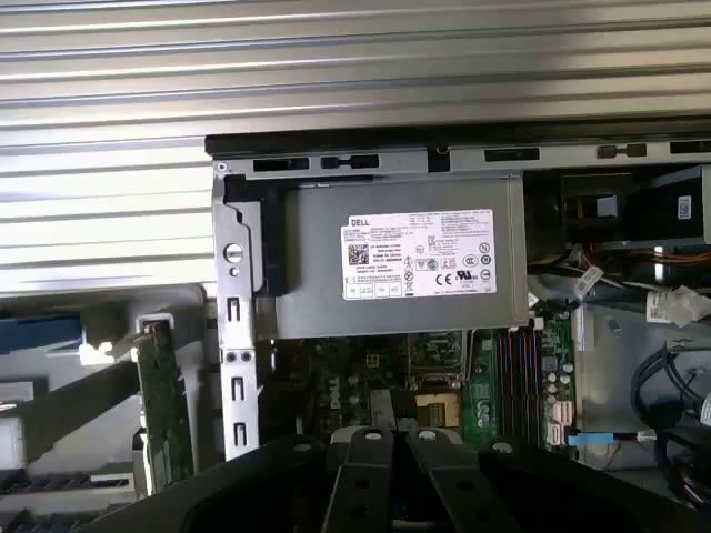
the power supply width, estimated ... 75 mm
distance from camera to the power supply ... 223 mm
